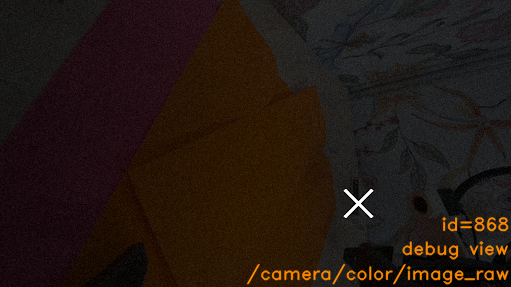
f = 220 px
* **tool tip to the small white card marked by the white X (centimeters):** 44.0
